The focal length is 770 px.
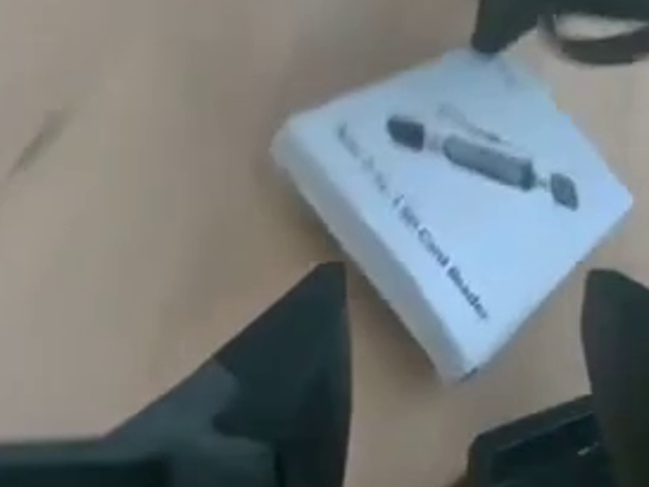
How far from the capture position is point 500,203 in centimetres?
23.8

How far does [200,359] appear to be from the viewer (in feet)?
0.66

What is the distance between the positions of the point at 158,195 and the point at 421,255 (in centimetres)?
7.4

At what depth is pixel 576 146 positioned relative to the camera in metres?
0.27

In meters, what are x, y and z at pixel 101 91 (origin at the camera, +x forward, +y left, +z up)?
(0.215, 0.061, 0.042)

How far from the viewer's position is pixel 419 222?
0.22 m

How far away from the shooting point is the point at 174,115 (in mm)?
223

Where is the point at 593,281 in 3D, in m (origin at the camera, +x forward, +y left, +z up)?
(0.104, -0.037, -0.005)

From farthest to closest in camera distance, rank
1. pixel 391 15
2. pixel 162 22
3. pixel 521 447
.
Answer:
pixel 391 15
pixel 162 22
pixel 521 447

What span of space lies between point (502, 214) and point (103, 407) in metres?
0.13

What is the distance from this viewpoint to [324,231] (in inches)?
9.08

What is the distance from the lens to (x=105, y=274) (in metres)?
0.20

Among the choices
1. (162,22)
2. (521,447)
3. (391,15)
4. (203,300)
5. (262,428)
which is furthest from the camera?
(391,15)

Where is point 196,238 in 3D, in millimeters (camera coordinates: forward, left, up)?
(212, 34, 2)

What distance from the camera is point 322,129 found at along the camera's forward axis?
221mm

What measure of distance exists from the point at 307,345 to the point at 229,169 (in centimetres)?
14.6

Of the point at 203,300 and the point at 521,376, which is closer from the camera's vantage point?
the point at 203,300

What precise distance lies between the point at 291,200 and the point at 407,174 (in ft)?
0.12

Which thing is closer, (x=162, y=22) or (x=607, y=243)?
(x=162, y=22)

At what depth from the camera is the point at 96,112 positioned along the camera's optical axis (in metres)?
0.21

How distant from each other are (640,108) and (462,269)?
6.11 inches

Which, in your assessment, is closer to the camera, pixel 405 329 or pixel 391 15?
pixel 405 329

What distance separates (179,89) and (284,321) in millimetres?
154
